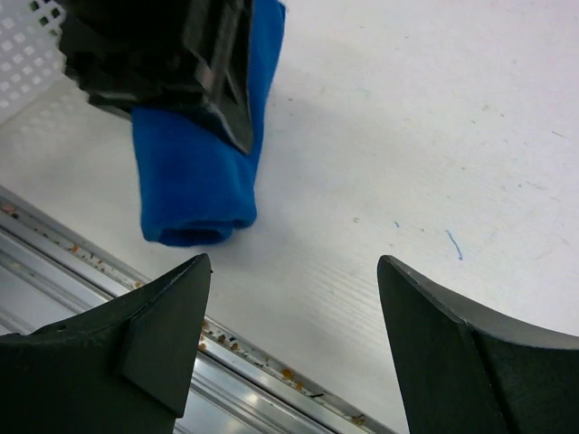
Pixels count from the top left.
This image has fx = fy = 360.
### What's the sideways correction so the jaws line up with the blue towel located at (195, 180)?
left: 0.052 m

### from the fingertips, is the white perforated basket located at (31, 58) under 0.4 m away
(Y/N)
Y

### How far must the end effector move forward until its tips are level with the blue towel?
around 0.057 m

